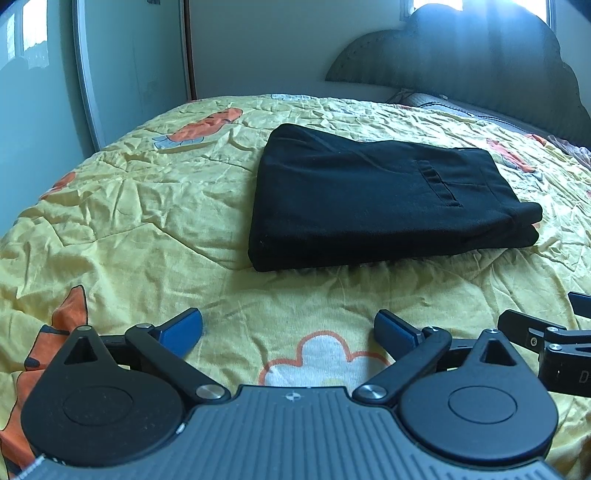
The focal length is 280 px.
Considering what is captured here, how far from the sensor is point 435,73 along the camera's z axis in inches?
41.45

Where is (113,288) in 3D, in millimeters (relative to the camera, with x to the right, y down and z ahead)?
(-121, 27, 157)

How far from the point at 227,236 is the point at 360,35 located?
136.6cm

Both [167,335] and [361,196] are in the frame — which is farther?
[361,196]

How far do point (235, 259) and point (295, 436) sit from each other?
0.15m

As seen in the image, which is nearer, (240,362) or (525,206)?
(240,362)

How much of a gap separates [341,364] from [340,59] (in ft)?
4.61

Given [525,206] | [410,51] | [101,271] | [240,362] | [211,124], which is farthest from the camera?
[410,51]

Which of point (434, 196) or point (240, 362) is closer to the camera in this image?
point (240, 362)

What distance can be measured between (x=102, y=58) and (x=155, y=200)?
85.3 centimetres

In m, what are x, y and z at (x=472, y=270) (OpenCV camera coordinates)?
(0.136, 0.017, 0.176)

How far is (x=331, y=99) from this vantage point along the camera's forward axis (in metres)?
0.63

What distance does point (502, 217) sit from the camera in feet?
0.59

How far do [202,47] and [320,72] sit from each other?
0.65 meters

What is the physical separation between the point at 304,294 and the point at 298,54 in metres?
1.38

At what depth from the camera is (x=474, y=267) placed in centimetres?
17.9

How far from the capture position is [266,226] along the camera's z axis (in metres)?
0.18

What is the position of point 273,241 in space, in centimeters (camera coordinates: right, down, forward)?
(-1.2, -0.4, 16.8)

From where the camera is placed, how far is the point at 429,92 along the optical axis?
112.7 cm

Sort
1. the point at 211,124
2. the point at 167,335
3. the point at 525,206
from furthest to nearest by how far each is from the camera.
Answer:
1. the point at 211,124
2. the point at 525,206
3. the point at 167,335

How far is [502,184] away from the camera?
9.19 inches

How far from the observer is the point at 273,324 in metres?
0.15

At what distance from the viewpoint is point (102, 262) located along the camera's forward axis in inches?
6.94
